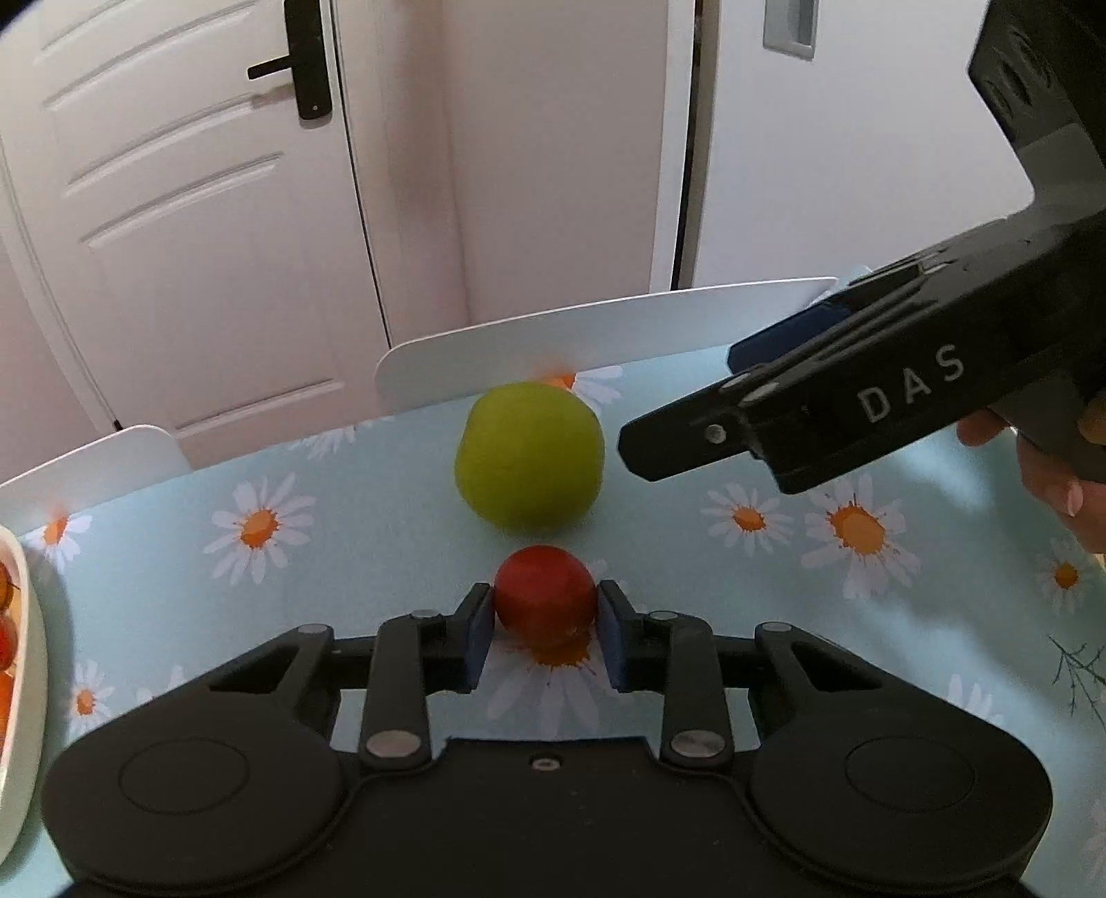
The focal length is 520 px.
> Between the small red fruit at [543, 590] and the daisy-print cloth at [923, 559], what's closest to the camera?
The small red fruit
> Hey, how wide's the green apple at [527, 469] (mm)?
About 48 millimeters
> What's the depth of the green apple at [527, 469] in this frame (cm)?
About 16.2 centimeters
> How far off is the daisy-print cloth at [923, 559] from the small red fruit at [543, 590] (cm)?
About 16.7 centimeters
